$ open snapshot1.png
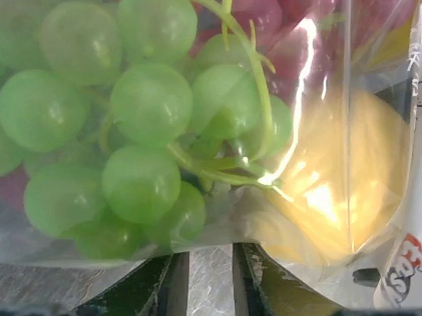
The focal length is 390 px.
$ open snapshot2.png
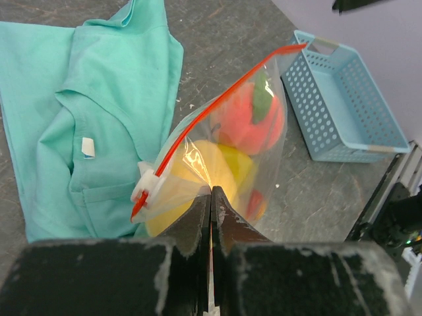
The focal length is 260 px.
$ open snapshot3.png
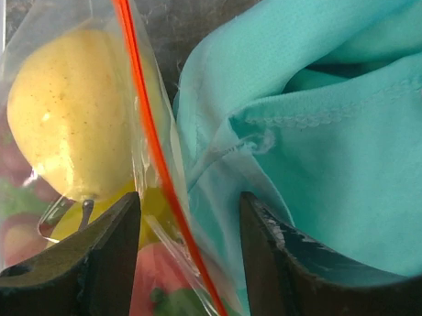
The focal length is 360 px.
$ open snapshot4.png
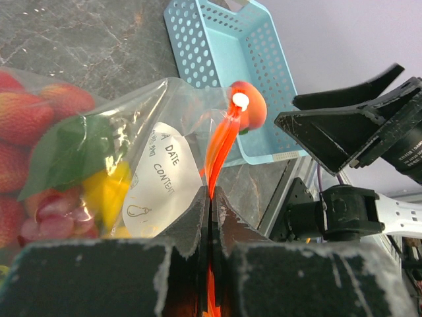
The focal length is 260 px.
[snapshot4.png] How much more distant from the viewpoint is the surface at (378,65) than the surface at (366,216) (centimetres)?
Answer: 15.2
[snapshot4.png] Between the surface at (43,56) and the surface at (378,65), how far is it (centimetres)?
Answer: 59.4
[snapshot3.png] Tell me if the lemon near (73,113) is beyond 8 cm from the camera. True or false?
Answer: true
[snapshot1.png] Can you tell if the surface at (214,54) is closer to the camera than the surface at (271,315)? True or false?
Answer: false
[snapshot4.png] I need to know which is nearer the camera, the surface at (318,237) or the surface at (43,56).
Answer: surface at (43,56)
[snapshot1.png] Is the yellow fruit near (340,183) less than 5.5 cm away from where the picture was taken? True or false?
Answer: false
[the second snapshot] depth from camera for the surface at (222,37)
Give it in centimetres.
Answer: 57.9
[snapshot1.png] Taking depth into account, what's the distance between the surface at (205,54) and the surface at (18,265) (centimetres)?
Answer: 10.3
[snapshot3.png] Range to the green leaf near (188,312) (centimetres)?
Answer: 15.3
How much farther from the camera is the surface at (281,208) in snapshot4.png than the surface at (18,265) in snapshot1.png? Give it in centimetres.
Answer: 34.0
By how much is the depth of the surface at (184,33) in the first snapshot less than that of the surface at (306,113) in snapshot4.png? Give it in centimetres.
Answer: 15.3
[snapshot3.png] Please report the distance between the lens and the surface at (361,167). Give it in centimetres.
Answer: 14.5
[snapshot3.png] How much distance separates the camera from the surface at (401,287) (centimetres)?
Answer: 4.0
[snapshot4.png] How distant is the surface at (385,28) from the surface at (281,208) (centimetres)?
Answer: 40.1
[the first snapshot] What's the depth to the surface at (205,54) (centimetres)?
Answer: 10.1
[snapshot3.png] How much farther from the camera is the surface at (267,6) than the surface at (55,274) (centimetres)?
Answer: 6.4
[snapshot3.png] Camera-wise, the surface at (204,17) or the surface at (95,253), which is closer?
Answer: surface at (95,253)
